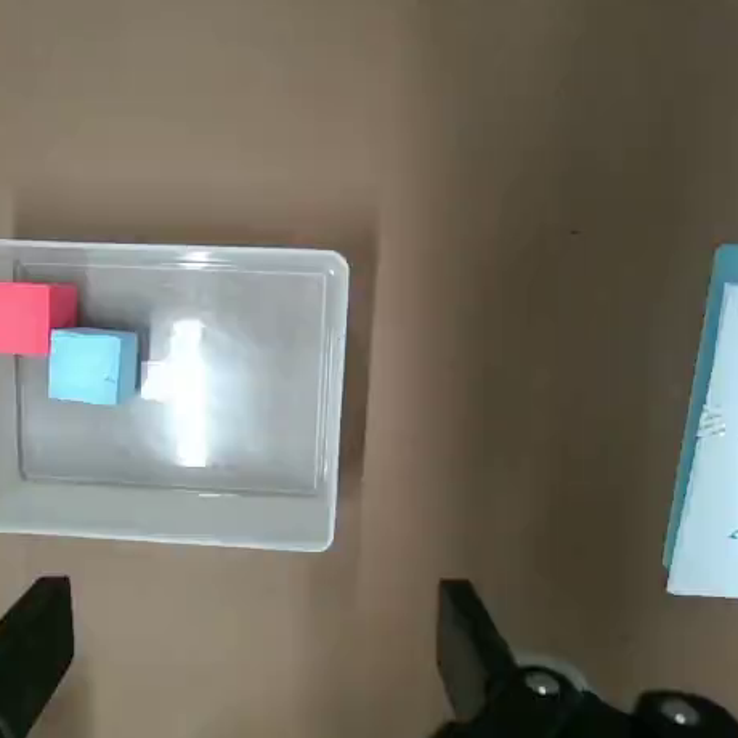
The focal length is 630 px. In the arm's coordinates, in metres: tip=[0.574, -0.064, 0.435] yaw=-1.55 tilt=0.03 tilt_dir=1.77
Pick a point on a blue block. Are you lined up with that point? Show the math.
Blue block: pixel (93, 363)
Where the gripper would land: (303, 380)
Gap right in the picture ≈ -0.179 m
Gap up in the picture ≈ 0.021 m
Picture right, in the arm's axes = (cos(yaw), sin(yaw)) = (cos(-1.55), sin(-1.55)) = (0.021, -1.000)
Picture up, in the arm's axes = (-sin(yaw), cos(yaw)) = (1.000, 0.021)
Move = gap right * picture right + gap up * picture up = -0.179 * (0.021, -1.000) + 0.021 * (1.000, 0.021) = (0.017, 0.179) m
Goal = tip + move = (0.574, -0.064) + (0.017, 0.179) = (0.591, 0.115) m
Distance to move = sqrt(0.017^2 + 0.179^2) = 0.180 m
Lined up (within 0.02 m)? 0.180 >= 0.02, so no
